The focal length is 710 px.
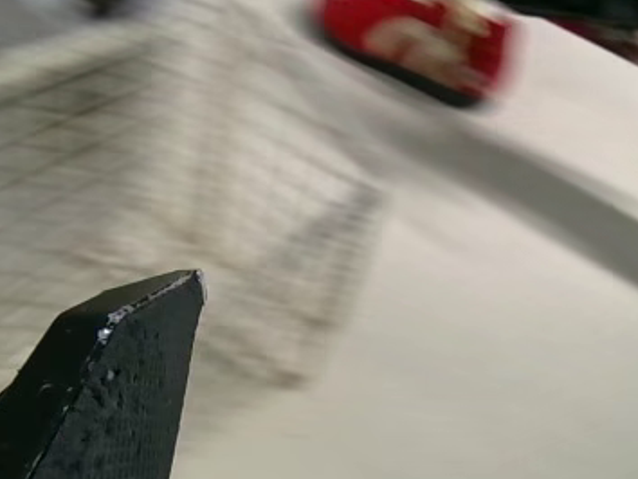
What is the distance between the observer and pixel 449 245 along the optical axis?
37.4cm

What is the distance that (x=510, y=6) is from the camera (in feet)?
1.308

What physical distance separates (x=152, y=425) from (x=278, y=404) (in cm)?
20.1

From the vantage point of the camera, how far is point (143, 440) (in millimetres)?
80

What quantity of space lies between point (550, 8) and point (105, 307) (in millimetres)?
369

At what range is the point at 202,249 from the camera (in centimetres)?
32.7

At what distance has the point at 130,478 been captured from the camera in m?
0.076

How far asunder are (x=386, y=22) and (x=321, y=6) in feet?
0.176

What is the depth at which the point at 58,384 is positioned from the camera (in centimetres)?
6.8

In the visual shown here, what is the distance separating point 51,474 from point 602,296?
35.8 centimetres

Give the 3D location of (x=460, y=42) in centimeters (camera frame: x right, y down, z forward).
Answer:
(9.3, -12.9, 46.1)

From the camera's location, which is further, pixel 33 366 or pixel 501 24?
pixel 501 24

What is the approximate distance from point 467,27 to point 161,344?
1.373 ft

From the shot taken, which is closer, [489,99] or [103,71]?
[103,71]

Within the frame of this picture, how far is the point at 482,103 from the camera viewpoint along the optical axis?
48.2 cm

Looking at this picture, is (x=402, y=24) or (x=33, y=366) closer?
(x=33, y=366)

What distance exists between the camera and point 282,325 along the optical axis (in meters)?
0.306

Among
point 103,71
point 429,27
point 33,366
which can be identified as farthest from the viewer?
point 429,27

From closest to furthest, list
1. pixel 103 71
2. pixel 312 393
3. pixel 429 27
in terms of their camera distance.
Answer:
pixel 103 71 < pixel 312 393 < pixel 429 27

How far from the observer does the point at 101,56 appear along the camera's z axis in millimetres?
191

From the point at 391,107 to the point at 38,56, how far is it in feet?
1.049

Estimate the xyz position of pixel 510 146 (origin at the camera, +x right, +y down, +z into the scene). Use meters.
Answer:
(0.129, -0.062, 0.470)

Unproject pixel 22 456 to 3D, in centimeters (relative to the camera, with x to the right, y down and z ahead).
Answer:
(-2.4, 1.8, 6.1)
